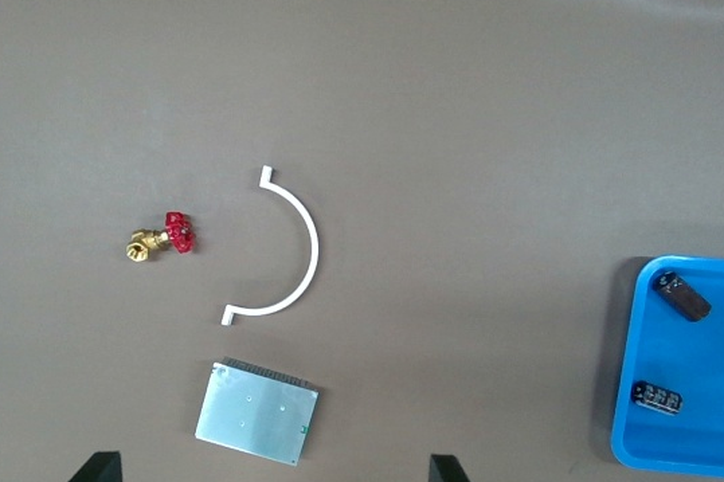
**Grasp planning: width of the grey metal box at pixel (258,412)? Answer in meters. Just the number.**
0.133

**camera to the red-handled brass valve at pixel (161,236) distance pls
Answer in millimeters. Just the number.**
620

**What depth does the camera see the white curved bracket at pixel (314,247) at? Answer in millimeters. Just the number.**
628

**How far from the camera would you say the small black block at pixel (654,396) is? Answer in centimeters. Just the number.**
61.6

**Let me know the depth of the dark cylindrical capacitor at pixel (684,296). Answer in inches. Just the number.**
23.9

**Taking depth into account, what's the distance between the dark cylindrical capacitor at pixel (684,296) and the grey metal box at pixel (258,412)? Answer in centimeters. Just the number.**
52.4

